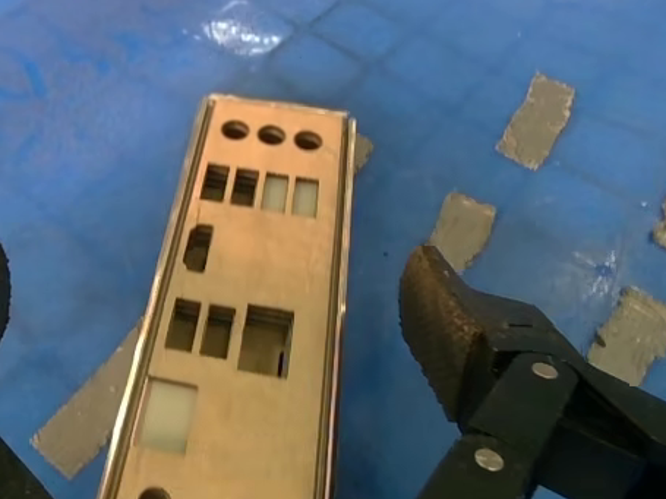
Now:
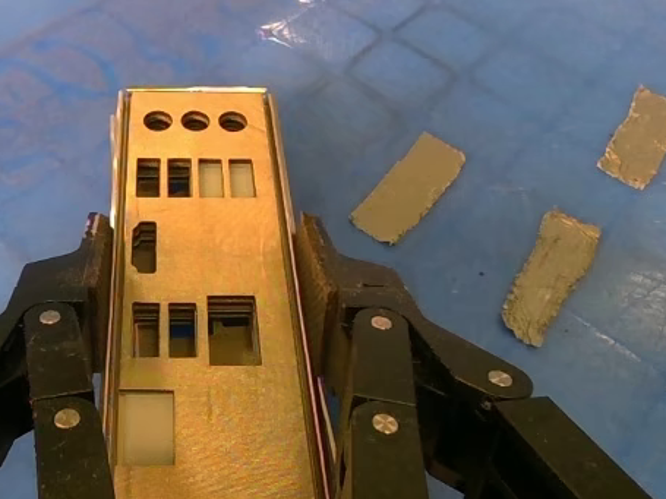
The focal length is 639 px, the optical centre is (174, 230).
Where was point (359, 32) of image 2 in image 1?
[277, 28]
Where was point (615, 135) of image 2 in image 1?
[513, 119]
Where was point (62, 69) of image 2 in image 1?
out of view
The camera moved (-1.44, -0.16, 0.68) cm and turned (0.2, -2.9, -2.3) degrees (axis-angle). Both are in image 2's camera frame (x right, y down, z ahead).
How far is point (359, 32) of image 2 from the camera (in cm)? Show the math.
Match in image 1: (277, 28)
Lens distortion: small
Without the rotation = (277, 28) rotated by (-0.2, 2.9, 2.3) degrees = (318, 33)
Disparity in x = 318 − 359 = -41 px
Pixels from centre = 318 − 174 = 144 px
Depth = (focal length × move right − pixels from centre × move ahead) ÷ disparity = (639 × (-1.44) − 144 × 0.68) ÷ (-41) = (-920.16 − 97.92) ÷ (-41) = -1018.08 ÷ (-41) = 24.8 cm
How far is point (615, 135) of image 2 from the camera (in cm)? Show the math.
Match in image 1: (513, 119)
Lens distortion: small
Without the rotation = (513, 119) rotated by (-0.2, 2.9, 2.3) degrees = (560, 133)
Disparity in x = 560 − 615 = -55 px
Pixels from centre = 560 − 174 = 386 px
Depth = (focal length × move right − pixels from centre × move ahead) ÷ disparity = (639 × (-1.44) − 386 × 0.68) ÷ (-55) = (-920.16 − 262.48) ÷ (-55) = -1182.64 ÷ (-55) = 21.5 cm
